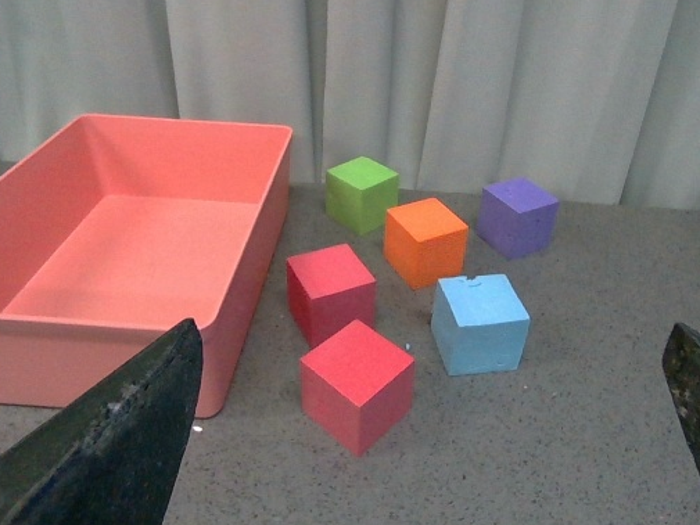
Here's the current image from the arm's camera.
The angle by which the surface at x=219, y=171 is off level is 89°.
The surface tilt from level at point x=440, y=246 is 89°.
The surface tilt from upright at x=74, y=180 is 3°.
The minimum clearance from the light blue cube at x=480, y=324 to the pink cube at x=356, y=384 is 52 mm.
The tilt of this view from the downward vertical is 54°.
